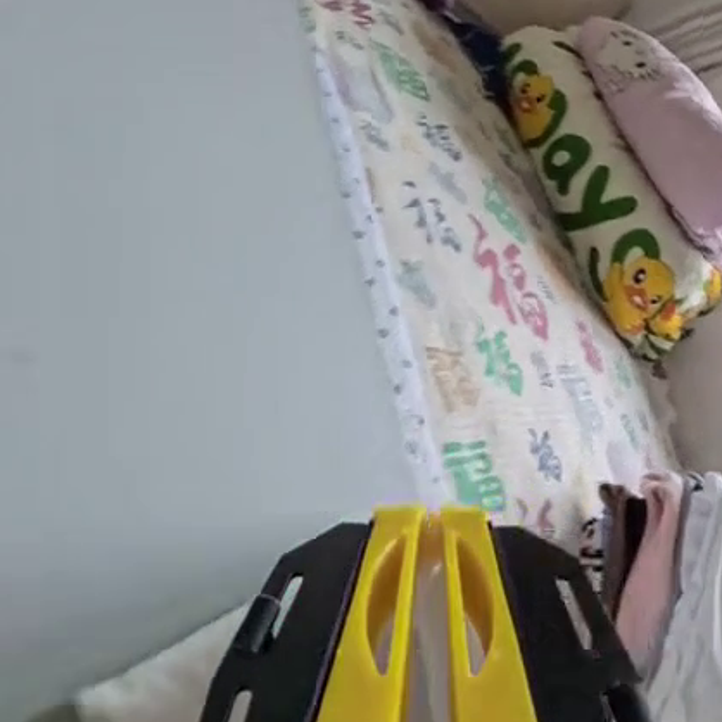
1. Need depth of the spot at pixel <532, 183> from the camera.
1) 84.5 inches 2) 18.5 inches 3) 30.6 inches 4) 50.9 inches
4) 50.9 inches
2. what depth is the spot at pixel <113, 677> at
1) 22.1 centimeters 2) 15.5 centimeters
1) 22.1 centimeters
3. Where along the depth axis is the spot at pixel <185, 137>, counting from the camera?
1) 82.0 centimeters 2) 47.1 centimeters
2) 47.1 centimeters
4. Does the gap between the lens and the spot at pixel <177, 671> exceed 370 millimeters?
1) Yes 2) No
2) No
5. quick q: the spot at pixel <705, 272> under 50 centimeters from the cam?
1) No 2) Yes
1) No
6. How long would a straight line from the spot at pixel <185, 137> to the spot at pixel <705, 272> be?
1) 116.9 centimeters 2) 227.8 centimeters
1) 116.9 centimeters
